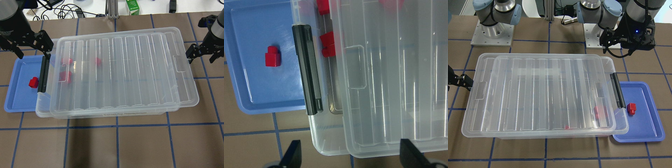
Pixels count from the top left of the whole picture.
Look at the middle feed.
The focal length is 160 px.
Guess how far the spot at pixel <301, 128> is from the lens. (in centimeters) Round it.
Looks like 53cm.
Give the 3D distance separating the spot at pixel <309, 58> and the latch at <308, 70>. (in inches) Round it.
My estimate is 1in.
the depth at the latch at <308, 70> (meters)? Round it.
That's 0.31m.
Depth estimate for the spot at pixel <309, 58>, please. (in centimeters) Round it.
31cm or so.
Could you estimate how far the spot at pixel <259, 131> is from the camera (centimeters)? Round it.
54cm.
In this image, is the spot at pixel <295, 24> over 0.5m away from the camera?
Nope.
